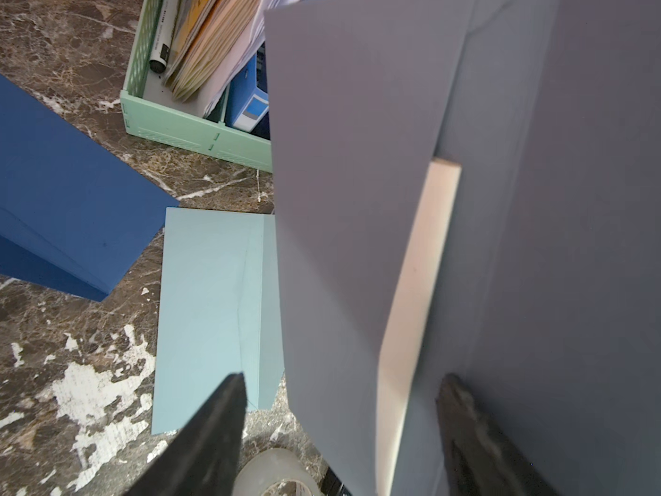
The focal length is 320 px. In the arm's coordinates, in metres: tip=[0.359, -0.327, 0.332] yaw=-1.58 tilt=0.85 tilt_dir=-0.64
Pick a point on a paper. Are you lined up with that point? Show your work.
Paper: pixel (21, 201)
Where the gripper would land, going straight down: (186, 306)
Offset right in the image ≈ -0.146 m
Offset up in the image ≈ 0.095 m
Image right, in the arm's axes = (cos(yaw), sin(yaw)) = (cos(-1.58), sin(-1.58)) = (-0.009, -1.000)
Image up, in the arm's axes = (-sin(yaw), cos(yaw)) = (1.000, -0.009)
Move = offset right * image right + offset up * image up = -0.146 * (-0.009, -1.000) + 0.095 * (1.000, -0.009) = (0.096, 0.145) m
Goal = tip + move = (0.359, -0.327) + (0.096, 0.145) = (0.455, -0.182) m
Length of the move = sqrt(0.096^2 + 0.145^2) = 0.174 m
Lined up (within 0.02 m)? 0.174 >= 0.02, so no
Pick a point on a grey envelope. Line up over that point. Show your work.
Grey envelope: pixel (515, 65)
Where the gripper would land, going straight down: (186, 306)
Offset right in the image ≈ 0.007 m
Offset up in the image ≈ 0.073 m
Image right, in the arm's axes = (cos(yaw), sin(yaw)) = (cos(-1.58), sin(-1.58)) = (-0.009, -1.000)
Image up, in the arm's axes = (-sin(yaw), cos(yaw)) = (1.000, -0.009)
Move = offset right * image right + offset up * image up = 0.007 * (-0.009, -1.000) + 0.073 * (1.000, -0.009) = (0.073, -0.008) m
Goal = tip + move = (0.359, -0.327) + (0.073, -0.008) = (0.432, -0.335) m
Length of the move = sqrt(0.073^2 + (-0.008)^2) = 0.073 m
Lined up already (within 0.02 m)? 0.073 >= 0.02, so no
